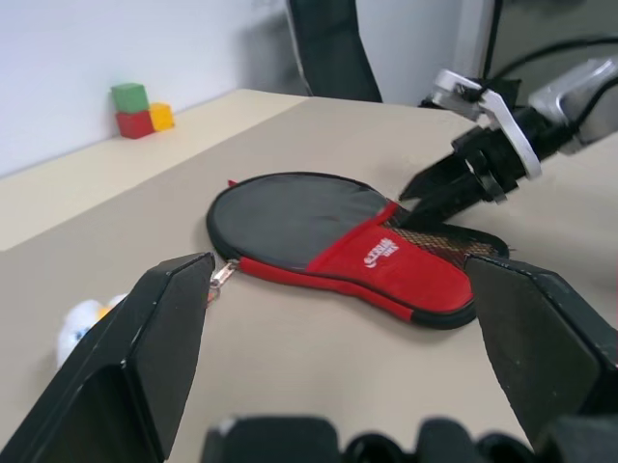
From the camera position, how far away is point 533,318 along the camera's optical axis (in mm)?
73

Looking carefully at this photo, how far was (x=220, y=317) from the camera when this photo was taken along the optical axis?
270 mm

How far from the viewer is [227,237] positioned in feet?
1.139

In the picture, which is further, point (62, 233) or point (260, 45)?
point (260, 45)

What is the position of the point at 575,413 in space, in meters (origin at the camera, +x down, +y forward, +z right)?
(0.030, 0.062, 0.044)

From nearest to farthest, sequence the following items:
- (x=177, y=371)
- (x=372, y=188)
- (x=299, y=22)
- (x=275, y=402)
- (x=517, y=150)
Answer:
(x=177, y=371)
(x=275, y=402)
(x=517, y=150)
(x=372, y=188)
(x=299, y=22)

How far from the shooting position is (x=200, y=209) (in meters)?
0.408

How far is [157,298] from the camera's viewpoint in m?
0.069

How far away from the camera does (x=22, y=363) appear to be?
240mm

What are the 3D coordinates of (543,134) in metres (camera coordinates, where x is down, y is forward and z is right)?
(-0.075, 0.289, 0.179)

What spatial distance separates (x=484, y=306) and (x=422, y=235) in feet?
0.823

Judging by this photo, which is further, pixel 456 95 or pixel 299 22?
pixel 299 22

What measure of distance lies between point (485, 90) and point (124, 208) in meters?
0.367

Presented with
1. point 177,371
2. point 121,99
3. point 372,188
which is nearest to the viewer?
point 177,371

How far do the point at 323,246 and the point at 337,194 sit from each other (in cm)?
10.3

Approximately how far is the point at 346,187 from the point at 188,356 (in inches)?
14.30

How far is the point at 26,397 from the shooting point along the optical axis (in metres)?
0.221

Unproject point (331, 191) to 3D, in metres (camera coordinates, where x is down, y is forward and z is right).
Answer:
(-0.045, 0.423, 0.025)

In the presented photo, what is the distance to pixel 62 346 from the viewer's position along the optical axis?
0.706 ft

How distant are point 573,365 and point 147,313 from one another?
72 mm

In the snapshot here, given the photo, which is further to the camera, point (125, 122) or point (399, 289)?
point (125, 122)

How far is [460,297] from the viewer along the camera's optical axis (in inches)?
10.62
